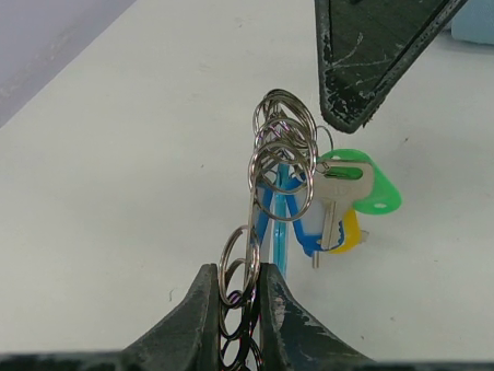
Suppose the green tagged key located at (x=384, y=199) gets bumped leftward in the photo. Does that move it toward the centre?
yes
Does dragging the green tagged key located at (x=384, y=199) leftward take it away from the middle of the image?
no
